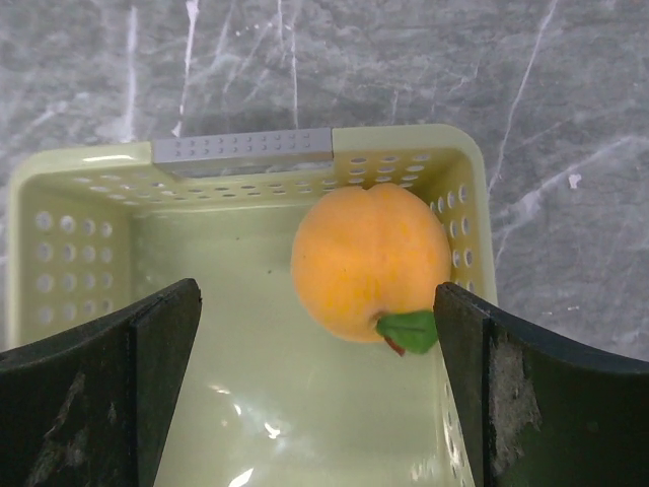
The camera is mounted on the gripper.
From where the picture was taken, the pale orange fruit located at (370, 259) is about 17.8 cm away.
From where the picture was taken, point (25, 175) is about 17.3 cm away.
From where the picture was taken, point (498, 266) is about 25.2 cm away.
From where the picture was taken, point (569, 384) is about 6.5 cm away.
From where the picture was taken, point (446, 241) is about 19.2 cm away.
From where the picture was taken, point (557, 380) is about 6.9 cm away.
